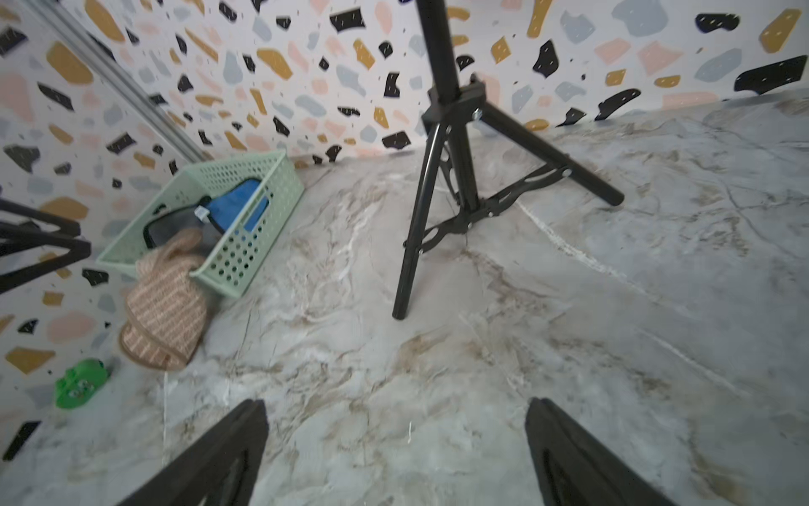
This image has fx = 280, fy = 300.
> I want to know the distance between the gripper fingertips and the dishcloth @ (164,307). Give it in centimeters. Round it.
Around 44 centimeters to the dishcloth @ (164,307).
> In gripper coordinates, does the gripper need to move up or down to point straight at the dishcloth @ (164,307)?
Move the gripper down.
